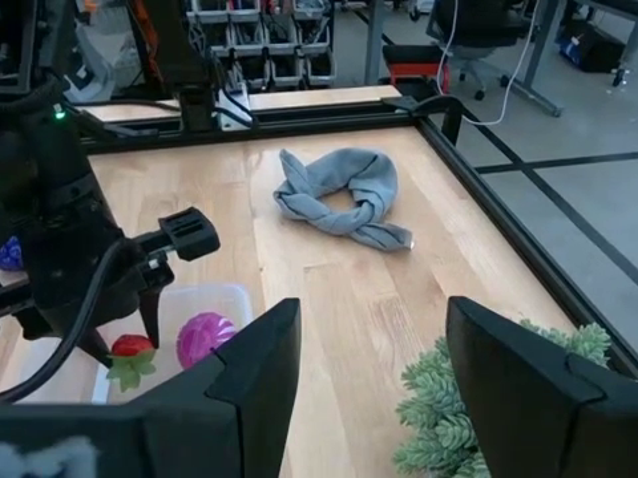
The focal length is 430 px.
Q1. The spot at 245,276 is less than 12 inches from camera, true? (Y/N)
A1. N

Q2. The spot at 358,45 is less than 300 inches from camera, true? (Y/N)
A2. Y

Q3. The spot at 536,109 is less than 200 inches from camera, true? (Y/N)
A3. Y

